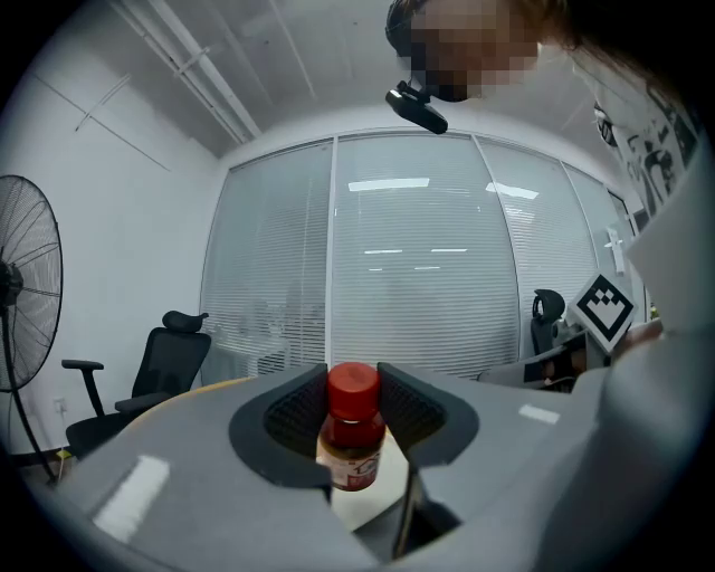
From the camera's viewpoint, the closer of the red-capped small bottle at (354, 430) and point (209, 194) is the red-capped small bottle at (354, 430).
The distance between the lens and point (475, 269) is 83.7 cm.
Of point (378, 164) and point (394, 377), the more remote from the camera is point (378, 164).
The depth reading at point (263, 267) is 101.7 cm.
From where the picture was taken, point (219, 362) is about 97.6 cm away.
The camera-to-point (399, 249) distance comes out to 91.5 cm.
